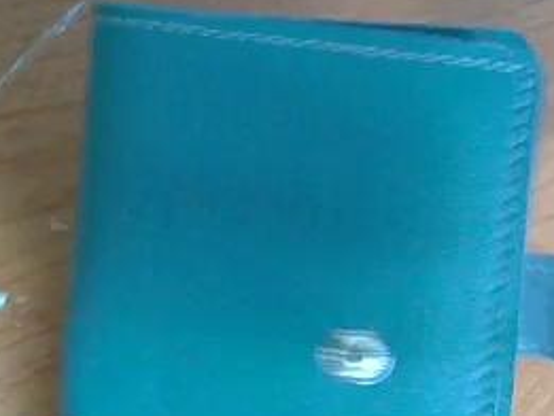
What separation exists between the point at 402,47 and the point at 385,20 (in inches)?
4.00

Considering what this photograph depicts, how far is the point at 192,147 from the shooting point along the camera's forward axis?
0.128 m

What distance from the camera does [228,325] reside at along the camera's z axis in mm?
131

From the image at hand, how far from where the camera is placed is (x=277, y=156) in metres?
0.126

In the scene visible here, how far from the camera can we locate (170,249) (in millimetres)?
131

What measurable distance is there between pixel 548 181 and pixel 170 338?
0.177 metres

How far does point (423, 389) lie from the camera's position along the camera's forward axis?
12.9cm

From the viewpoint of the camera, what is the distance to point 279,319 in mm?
130

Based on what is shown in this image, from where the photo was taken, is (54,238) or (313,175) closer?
(313,175)

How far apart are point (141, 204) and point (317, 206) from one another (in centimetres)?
2.7

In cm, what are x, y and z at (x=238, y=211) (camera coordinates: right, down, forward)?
(-0.6, 0.0, 12.8)

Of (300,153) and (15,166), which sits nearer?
(300,153)

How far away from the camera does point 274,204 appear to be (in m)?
0.127

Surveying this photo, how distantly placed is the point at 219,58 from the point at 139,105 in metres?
0.014

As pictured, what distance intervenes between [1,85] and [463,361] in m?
0.096

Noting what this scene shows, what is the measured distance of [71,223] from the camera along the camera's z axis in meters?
0.165

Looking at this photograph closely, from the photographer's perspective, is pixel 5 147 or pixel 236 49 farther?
pixel 5 147

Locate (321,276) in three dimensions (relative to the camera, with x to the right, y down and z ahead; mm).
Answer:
(7, 10, 128)

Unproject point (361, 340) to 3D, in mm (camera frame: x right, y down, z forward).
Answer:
(13, 20, 129)

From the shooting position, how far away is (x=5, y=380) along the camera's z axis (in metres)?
0.158

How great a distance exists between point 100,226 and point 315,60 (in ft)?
0.139
